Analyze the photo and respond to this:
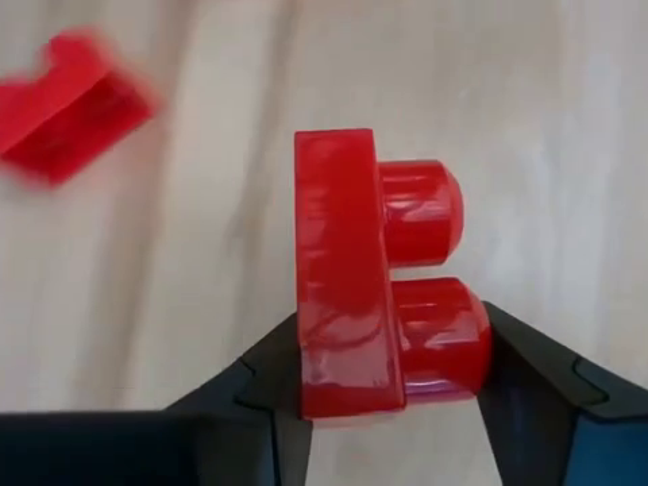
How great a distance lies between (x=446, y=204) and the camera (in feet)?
0.34

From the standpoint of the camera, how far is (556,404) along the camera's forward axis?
0.06m

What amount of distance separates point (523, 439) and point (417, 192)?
57 mm

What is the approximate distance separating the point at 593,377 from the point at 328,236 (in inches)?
2.11

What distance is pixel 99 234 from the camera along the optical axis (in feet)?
0.68

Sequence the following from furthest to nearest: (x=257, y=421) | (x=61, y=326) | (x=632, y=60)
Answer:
1. (x=61, y=326)
2. (x=632, y=60)
3. (x=257, y=421)

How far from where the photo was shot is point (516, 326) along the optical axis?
0.09m

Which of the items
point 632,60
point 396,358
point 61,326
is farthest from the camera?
point 61,326

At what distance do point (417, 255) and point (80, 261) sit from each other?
0.549ft

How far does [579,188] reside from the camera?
17.1cm

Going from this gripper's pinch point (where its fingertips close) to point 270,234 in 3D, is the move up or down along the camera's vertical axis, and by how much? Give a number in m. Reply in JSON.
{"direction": "up", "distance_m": 0.023}

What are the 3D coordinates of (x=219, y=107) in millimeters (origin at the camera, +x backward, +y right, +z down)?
(-202, -47, -61)

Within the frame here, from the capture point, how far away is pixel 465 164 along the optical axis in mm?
180

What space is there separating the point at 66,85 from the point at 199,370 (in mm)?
126

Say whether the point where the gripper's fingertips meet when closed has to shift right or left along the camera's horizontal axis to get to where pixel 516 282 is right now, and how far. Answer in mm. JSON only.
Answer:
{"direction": "right", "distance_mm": 59}

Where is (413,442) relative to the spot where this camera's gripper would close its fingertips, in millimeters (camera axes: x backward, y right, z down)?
(-65, 18, 61)

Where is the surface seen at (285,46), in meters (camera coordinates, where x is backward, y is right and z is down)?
(-0.200, -0.017, -0.088)

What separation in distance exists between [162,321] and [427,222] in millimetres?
140

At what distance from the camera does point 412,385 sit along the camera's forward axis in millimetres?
89

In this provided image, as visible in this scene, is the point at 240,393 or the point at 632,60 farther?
the point at 632,60

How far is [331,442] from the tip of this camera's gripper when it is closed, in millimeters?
96

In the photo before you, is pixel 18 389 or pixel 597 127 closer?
pixel 597 127

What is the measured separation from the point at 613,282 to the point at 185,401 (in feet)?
0.55

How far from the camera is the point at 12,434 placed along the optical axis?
3.8 cm

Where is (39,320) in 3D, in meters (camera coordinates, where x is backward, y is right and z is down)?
(-0.209, -0.129, 0.035)

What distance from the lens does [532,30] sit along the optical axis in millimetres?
180
